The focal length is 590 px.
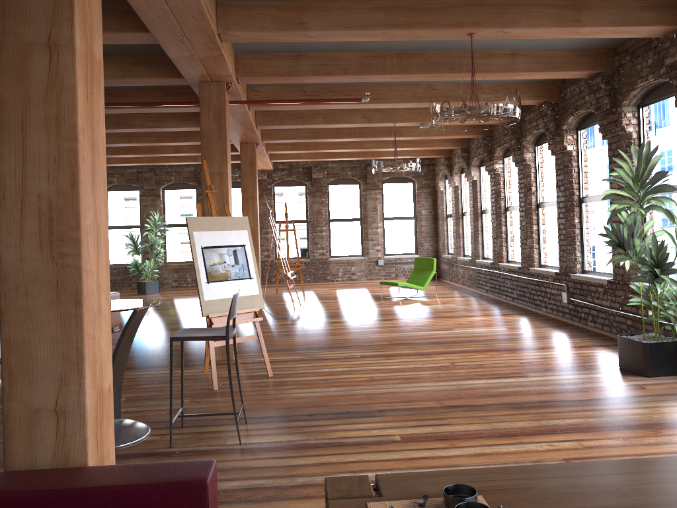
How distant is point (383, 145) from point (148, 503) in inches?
436

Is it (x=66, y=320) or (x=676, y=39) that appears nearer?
(x=66, y=320)

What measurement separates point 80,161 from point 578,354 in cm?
559

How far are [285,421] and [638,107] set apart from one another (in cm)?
526

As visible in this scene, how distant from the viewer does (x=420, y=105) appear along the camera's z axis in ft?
27.2

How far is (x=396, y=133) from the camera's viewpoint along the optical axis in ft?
36.2

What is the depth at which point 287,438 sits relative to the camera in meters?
3.93

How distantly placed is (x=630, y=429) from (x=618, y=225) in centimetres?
218

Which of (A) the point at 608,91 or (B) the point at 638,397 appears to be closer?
(B) the point at 638,397

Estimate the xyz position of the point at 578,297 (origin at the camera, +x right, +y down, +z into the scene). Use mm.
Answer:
(3248, 951, 7916)

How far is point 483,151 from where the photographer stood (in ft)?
36.7

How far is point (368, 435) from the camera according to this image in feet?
12.9

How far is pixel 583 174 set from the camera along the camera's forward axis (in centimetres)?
807

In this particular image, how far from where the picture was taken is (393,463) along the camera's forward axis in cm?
345

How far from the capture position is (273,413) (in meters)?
4.50

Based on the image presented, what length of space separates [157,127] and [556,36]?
6.24 meters

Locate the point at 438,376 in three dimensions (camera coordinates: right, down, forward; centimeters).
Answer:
(93, 139, 546)

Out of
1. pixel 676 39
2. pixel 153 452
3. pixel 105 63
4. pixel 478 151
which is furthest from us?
pixel 478 151

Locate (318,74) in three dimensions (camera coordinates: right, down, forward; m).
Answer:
(-0.22, -1.70, 6.55)

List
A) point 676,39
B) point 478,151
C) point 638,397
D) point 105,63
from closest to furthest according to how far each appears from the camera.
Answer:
point 638,397 → point 676,39 → point 105,63 → point 478,151

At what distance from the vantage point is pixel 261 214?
15.7 metres

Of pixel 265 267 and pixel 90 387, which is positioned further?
pixel 265 267

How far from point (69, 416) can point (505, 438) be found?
2.75m
